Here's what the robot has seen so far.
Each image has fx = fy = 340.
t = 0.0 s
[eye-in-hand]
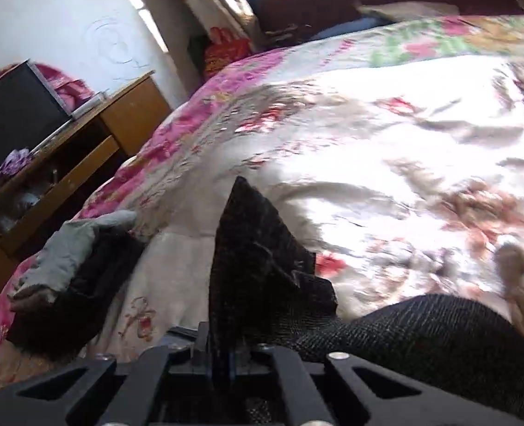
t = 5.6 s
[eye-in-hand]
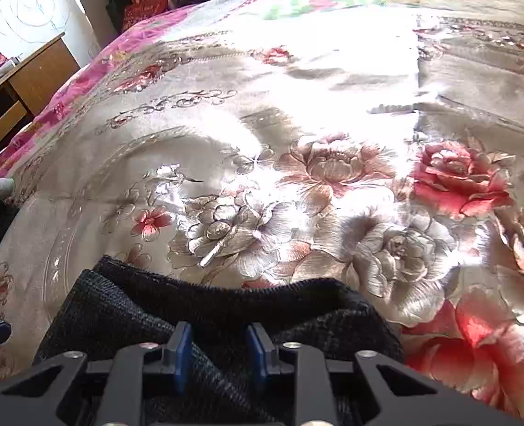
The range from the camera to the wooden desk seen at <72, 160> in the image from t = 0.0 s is 51.0 inches.
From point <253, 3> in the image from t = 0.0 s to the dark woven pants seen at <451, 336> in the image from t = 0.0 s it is 96.3 inches.
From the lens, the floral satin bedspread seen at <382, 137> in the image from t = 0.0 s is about 19.0 inches away.
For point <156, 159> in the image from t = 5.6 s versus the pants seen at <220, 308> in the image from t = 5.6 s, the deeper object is point <156, 159> in the image from t = 5.6 s.
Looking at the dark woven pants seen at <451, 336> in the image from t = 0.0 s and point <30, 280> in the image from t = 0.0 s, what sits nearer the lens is the dark woven pants seen at <451, 336> in the image from t = 0.0 s.
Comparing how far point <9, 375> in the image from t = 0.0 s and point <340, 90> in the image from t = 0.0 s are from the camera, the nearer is point <9, 375> in the image from t = 0.0 s.
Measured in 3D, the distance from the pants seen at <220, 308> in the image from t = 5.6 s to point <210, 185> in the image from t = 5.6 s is 7.3 inches.
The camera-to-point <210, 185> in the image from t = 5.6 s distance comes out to 12.9 inches.
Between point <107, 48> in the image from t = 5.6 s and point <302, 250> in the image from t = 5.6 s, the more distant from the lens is point <107, 48> in the image from t = 5.6 s.
